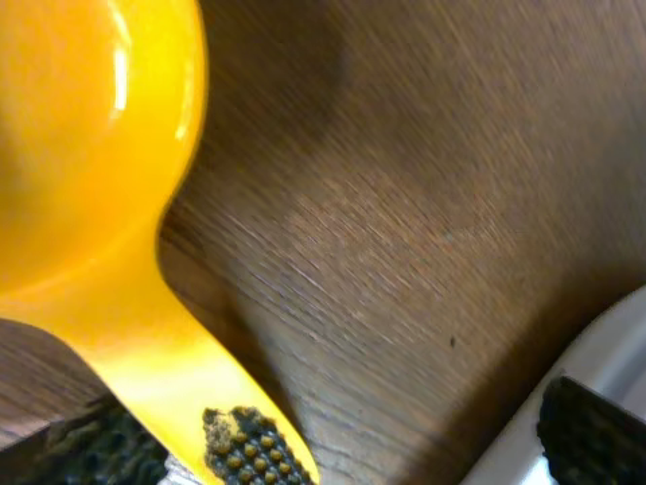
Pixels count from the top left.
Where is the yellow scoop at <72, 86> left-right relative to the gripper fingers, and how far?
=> left 2 inches
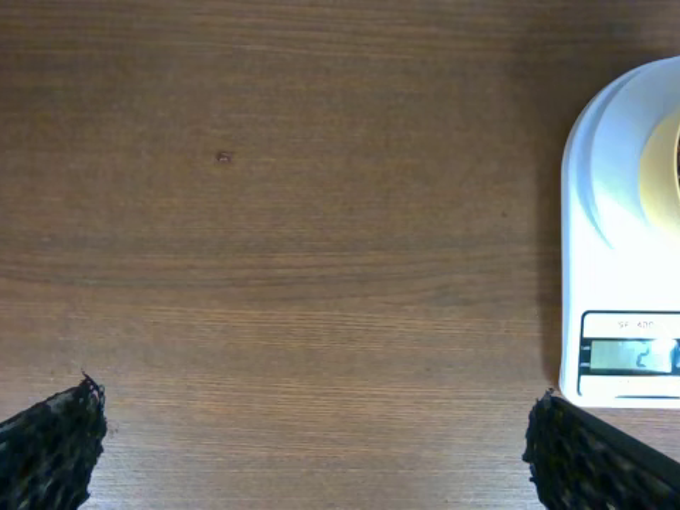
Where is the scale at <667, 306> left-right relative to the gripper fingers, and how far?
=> right 8 inches
